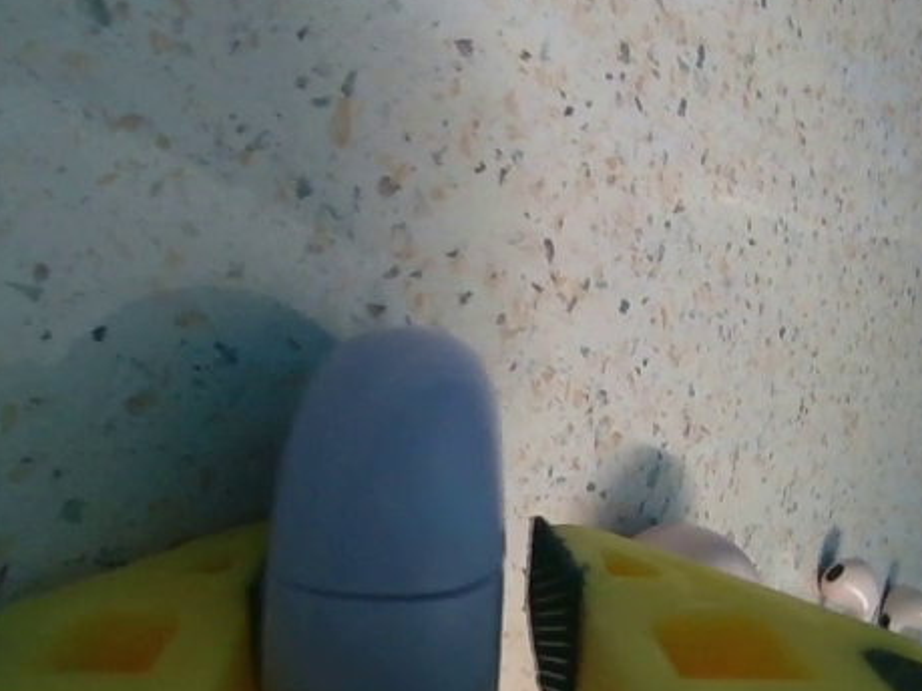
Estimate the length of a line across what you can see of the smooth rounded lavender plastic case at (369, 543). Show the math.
Actual size ≈ 2.0 cm
Endpoints: (270, 543), (503, 543)
Apparent size = 503 - 270 = 233 px
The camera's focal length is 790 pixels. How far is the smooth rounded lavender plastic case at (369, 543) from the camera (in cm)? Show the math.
Distance from the camera = focal length * actual size / apparent size = 790 * 2.0 / 233 = 6.8 cm
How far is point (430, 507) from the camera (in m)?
0.064
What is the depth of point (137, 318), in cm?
8.1
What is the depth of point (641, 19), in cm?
13.8
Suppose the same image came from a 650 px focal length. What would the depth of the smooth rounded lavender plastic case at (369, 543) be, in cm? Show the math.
Distance from the camera = focal length * actual size / apparent size = 650 * 2.0 / 233 = 5.6 cm
